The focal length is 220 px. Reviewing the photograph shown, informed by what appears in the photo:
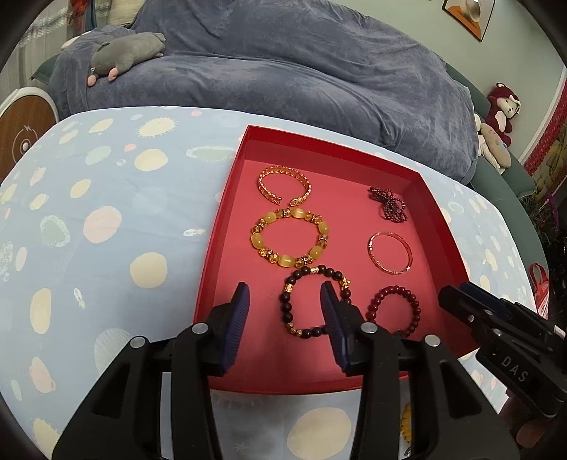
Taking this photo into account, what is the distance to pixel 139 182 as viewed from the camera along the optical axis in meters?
0.20

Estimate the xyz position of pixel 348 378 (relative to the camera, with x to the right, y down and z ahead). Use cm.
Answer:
(5.0, 11.5, 13.5)

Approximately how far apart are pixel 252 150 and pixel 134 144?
17.8 cm

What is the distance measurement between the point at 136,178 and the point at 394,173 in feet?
1.07

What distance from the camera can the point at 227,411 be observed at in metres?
0.10

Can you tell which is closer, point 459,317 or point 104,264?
point 459,317

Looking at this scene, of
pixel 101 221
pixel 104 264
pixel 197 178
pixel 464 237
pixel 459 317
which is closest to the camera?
pixel 459 317

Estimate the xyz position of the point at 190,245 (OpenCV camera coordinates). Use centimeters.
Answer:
(-8.0, 1.3, 17.5)

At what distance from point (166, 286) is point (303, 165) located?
0.20 metres

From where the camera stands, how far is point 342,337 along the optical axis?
0.08 m

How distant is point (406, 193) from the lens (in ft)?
0.92

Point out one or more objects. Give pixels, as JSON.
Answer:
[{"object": "red tray", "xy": [219, 226]}, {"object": "dark bead bracelet", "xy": [315, 301]}, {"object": "yellow bead bracelet", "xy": [289, 237]}]

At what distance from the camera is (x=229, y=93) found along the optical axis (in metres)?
0.63

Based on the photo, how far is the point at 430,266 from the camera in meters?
0.22

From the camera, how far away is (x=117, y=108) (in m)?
0.30

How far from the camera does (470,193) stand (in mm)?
420

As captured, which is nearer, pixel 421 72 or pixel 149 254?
pixel 149 254

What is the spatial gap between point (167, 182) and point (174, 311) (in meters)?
0.14
